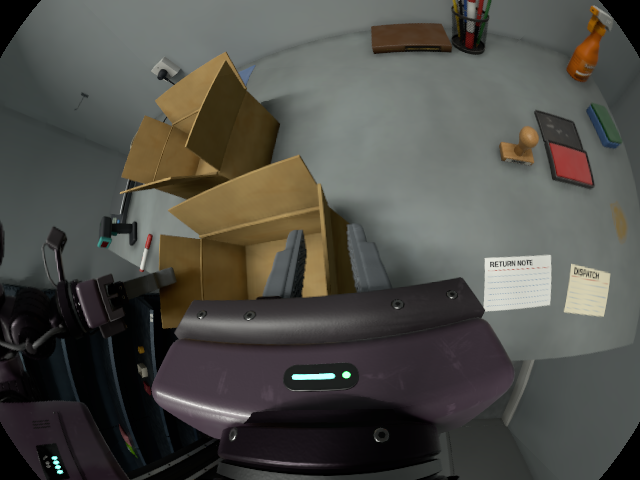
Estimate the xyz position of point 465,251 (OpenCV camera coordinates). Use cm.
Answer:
(20.5, 1.6, 26.6)

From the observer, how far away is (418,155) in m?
0.309

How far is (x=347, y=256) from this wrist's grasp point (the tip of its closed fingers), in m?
0.118

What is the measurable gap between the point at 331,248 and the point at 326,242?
0.039m

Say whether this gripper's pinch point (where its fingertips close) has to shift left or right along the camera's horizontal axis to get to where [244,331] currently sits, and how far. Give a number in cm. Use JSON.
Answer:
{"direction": "left", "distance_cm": 2.9}

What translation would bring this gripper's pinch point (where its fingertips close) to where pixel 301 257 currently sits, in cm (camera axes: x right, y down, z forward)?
(-1.7, 1.2, -2.3)

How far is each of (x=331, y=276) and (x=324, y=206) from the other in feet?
0.181

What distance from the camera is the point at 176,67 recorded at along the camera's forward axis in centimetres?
50.1

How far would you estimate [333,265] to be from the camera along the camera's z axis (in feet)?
0.652

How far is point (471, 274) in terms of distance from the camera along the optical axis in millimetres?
258

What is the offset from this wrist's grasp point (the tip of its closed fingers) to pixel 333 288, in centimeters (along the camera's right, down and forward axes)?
(0.6, 4.0, 1.0)

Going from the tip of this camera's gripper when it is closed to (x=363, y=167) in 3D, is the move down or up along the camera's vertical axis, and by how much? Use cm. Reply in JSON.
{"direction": "up", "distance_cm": 11.7}

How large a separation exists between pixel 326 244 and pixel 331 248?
0.127ft

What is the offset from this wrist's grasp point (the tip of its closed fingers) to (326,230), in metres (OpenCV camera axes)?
(0.000, -0.006, 0.005)

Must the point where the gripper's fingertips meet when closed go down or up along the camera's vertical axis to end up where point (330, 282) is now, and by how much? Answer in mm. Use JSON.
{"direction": "down", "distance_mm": 31}

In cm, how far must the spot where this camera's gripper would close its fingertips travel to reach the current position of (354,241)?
3.3

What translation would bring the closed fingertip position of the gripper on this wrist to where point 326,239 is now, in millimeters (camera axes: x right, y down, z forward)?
(0, 1, -3)

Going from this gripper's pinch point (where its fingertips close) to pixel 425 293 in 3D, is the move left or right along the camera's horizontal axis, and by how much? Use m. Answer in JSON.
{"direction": "right", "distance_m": 0.032}

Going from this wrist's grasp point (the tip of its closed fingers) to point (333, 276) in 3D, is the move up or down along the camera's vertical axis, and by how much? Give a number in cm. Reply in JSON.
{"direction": "down", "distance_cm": 3.2}

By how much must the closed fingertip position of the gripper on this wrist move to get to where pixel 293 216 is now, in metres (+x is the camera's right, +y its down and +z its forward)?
(-0.035, -0.026, 0.090)
